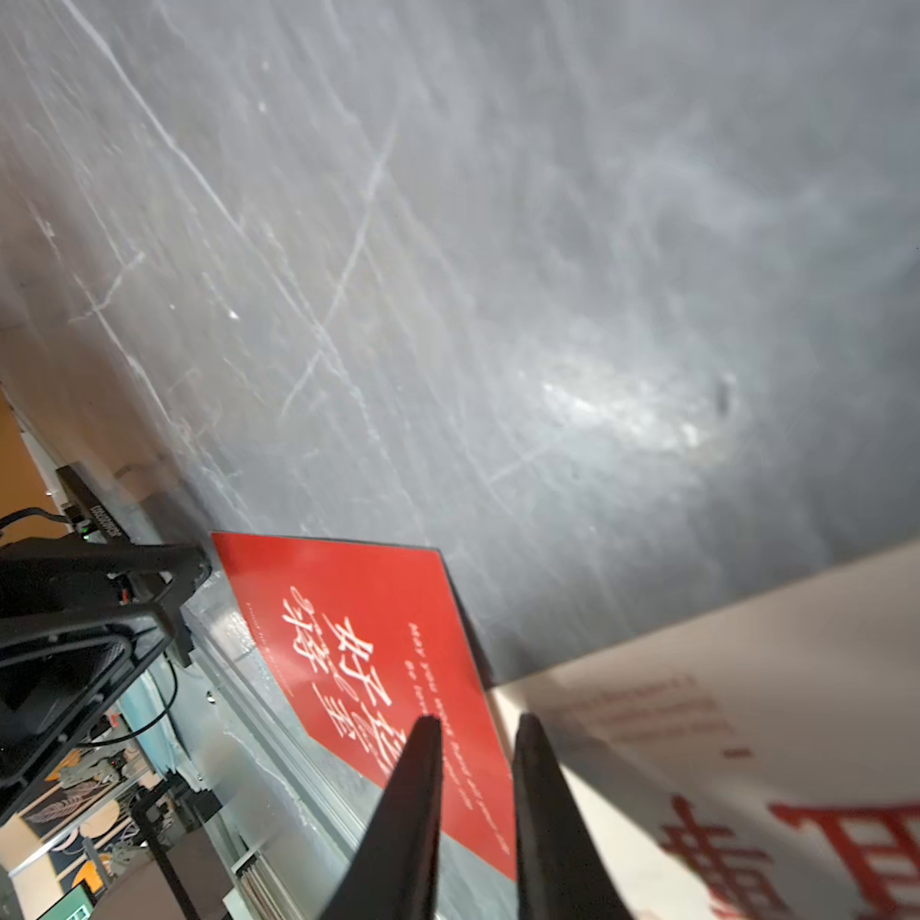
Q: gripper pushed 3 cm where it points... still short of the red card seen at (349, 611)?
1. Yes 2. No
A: 1.
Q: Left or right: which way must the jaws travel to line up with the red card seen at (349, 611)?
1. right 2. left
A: 2.
